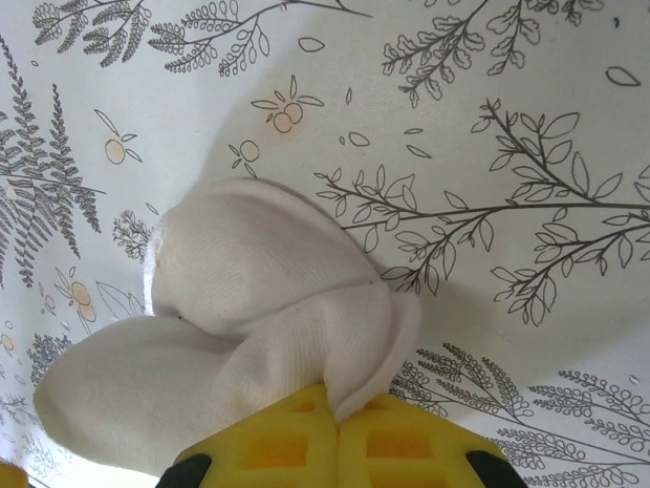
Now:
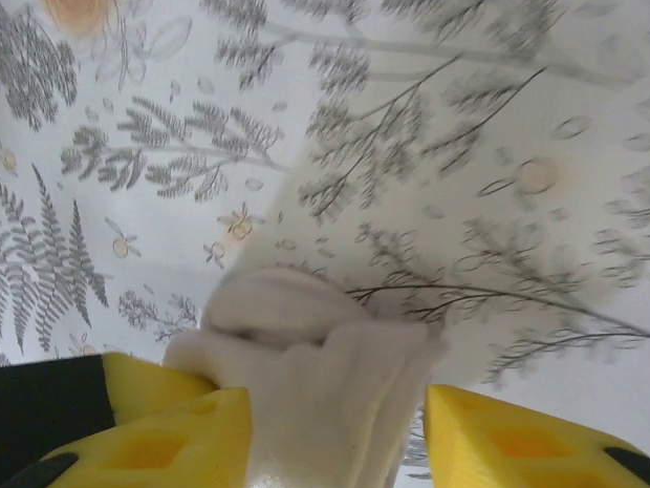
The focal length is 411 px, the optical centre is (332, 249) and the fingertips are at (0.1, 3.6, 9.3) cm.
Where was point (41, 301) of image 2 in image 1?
[20, 225]
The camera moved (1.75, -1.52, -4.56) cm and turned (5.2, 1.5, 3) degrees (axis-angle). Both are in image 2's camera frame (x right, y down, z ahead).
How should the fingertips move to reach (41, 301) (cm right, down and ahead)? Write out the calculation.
Match in image 1: (20, 225)
Lens distortion: small
With the camera's turn undone = (20, 225) rotated by (-5.2, -1.5, -3) degrees = (3, 279)
Parallax in x = 3 − 41 = -38 px
Pixels from centre = 3 − 332 = -329 px
Depth = (focal length × move right − pixels from centre × move ahead) ÷ parallax = (411 × 1.75 − (-329) × (-4.56)) ÷ (-38) = (719.25 − 1500.24) ÷ (-38) = -780.99 ÷ (-38) = 20.6 cm
Right of the camera ≈ -14.8 cm
Down from the camera ≈ 2.7 cm
From the fingertips = (right, down, depth) − fingertips = (-14.8, 2.7, 20.6) − (0.1, 3.6, 9.3) = (-14.9, -0.9, 11.3) cm
Between the fingers? no
